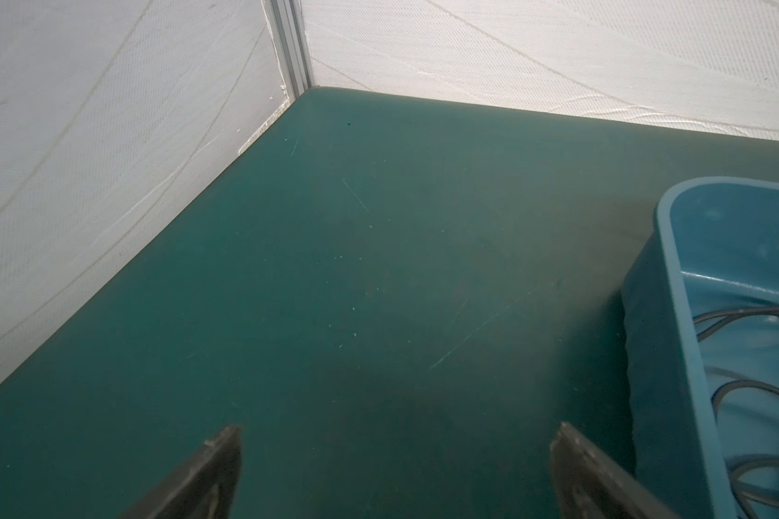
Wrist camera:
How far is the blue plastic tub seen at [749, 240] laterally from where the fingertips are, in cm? 21.3 cm right
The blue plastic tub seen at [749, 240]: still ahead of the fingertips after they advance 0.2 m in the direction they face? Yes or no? No
